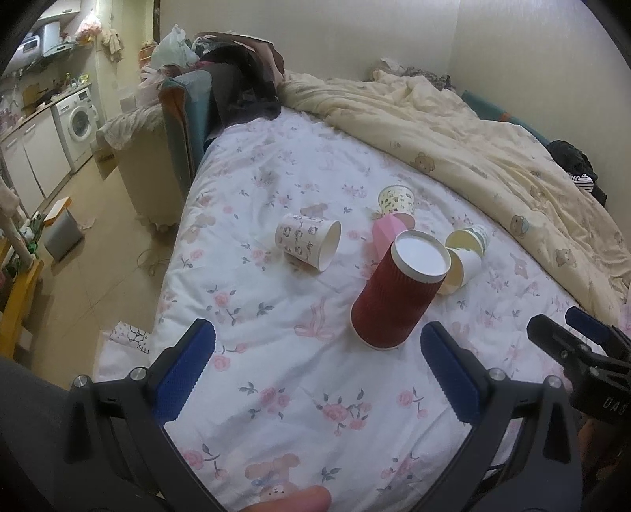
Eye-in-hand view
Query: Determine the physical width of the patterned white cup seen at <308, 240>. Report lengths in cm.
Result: Approx. 5.9 cm
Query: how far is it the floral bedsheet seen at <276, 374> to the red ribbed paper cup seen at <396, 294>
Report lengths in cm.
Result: Approx. 14.6 cm
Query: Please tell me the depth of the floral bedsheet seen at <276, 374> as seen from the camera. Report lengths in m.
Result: Approx. 0.227 m
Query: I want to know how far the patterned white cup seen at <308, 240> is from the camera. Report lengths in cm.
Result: Approx. 30.4 cm
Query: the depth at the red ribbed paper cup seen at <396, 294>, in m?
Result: Approx. 0.215 m
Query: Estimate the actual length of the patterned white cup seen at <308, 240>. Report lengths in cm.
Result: Approx. 9.2 cm
